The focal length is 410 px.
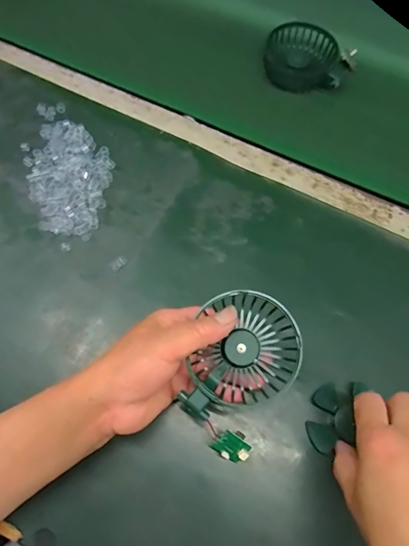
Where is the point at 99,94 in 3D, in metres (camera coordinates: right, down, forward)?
(-0.125, -0.213, 0.495)

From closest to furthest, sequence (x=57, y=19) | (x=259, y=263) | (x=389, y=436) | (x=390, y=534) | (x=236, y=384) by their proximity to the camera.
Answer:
(x=390, y=534), (x=389, y=436), (x=236, y=384), (x=259, y=263), (x=57, y=19)

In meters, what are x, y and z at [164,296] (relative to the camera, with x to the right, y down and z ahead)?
(-0.040, 0.023, 0.407)

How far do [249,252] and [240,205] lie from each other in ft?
0.18

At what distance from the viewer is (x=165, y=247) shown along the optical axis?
423 millimetres

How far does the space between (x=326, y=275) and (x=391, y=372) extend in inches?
4.22

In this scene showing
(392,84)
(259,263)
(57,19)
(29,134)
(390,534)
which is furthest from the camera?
(57,19)

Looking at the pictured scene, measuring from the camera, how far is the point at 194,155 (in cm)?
46.0

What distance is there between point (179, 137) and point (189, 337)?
0.26 meters

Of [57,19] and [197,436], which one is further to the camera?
[57,19]

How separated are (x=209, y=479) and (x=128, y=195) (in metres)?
0.29

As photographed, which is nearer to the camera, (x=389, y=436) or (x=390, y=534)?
(x=390, y=534)

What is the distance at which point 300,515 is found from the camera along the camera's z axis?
34.6 cm

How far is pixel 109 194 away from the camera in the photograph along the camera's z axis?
0.44 metres

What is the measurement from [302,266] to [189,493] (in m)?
0.23

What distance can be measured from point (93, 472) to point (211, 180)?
303mm

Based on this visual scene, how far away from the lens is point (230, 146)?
47.4cm

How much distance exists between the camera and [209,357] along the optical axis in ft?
1.15

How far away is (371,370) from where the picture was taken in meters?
0.38

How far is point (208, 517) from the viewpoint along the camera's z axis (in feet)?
1.12

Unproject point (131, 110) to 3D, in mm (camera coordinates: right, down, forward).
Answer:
(-86, -192, 490)

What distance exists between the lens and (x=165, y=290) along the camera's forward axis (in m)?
0.41

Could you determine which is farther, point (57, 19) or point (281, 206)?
point (57, 19)
